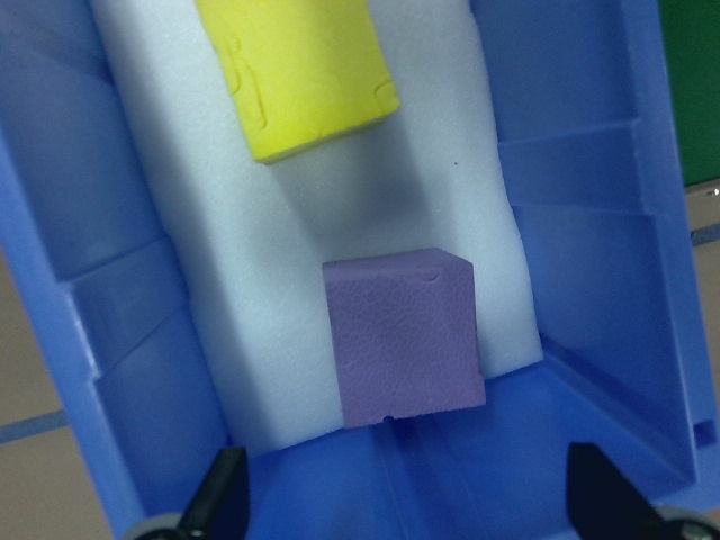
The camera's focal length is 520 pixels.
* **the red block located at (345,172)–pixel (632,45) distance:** Can't see any red block
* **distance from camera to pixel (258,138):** 19cm
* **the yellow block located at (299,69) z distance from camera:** 19cm
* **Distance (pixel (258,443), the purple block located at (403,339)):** 11cm
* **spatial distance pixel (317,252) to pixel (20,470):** 22cm
